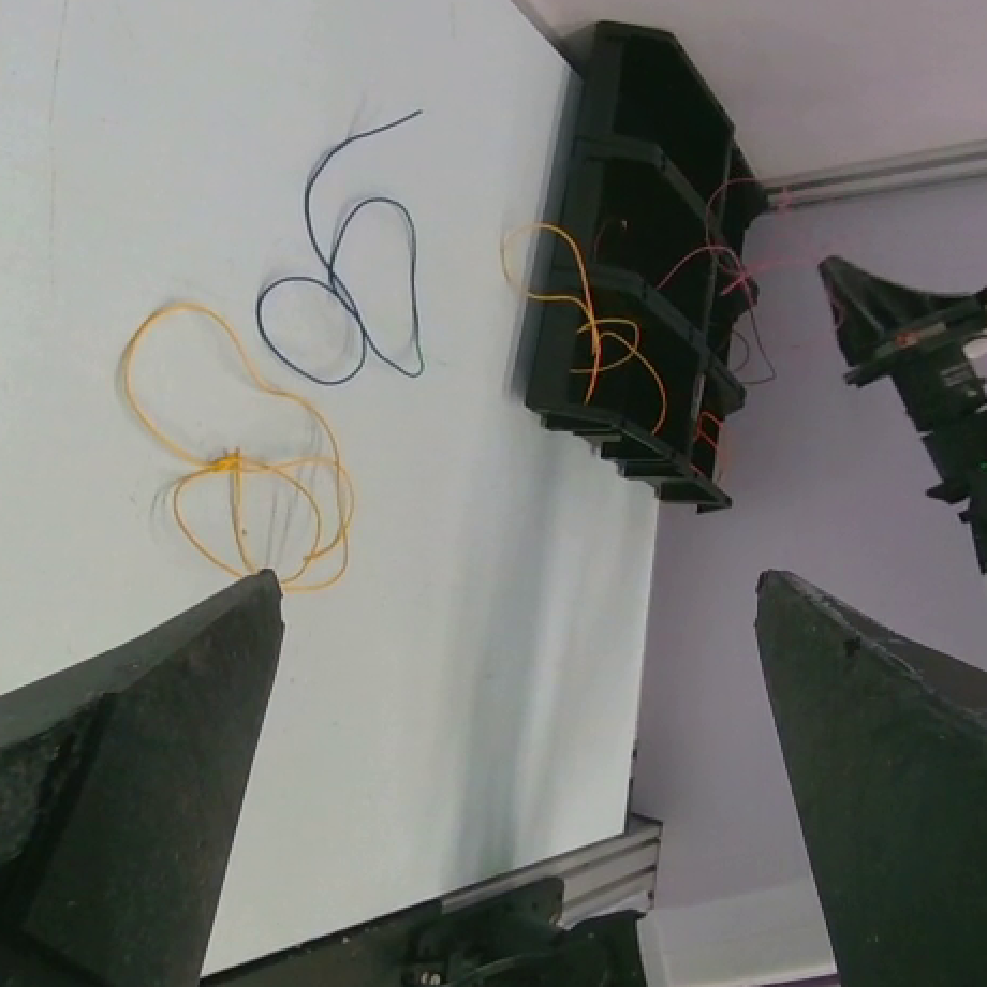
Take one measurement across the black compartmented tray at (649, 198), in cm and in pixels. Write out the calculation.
Physical size: about 38.6 cm
Edges: (621, 468), (681, 47)
Size in the image = sqrt((681 - 621)^2 + (468 - 47)^2) = 425 px
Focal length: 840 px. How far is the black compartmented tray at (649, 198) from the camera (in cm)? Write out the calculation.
Distance = focal length * physical size / size in the image = 840 * 38.6 / 425 = 76.3 cm
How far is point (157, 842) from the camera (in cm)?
10.0
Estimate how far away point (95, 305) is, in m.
0.403
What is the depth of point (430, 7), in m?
0.592
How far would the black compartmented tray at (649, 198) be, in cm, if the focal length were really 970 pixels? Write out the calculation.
Distance = focal length * physical size / size in the image = 970 * 38.6 / 425 = 88.1 cm
